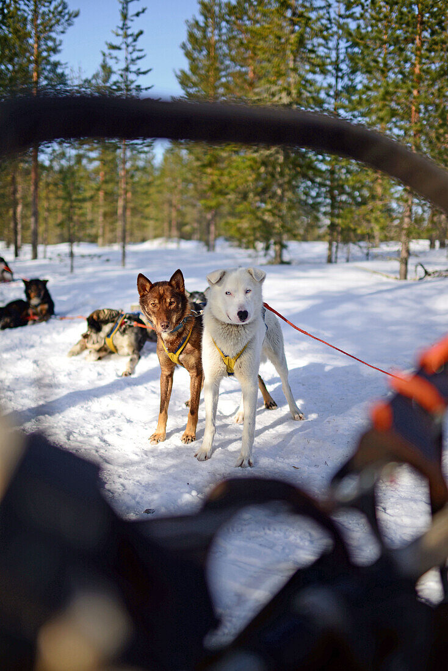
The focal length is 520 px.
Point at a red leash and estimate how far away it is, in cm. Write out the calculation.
Location: (328, 343)
Endpoints: (263, 304), (400, 379)
Span in pixels = √((400 − 263)² + (379 − 304)²) = 156 px
Actual span ≈ 51.9 cm
Distance from the camera = focal length × actual span / span in pixels = 520 × 51.9 / 156 = 173.0 cm
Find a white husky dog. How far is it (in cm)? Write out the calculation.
Location: (239, 351)
Endpoints: (238, 465), (239, 268)
Span in pixels = √((239 − 238)² + (465 − 268)²) = 197 px
Actual span ≈ 82.1 cm
Distance from the camera = focal length × actual span / span in pixels = 520 × 82.1 / 197 = 216.7 cm
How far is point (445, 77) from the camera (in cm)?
115.7
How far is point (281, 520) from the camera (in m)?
0.883
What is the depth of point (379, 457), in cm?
87.6
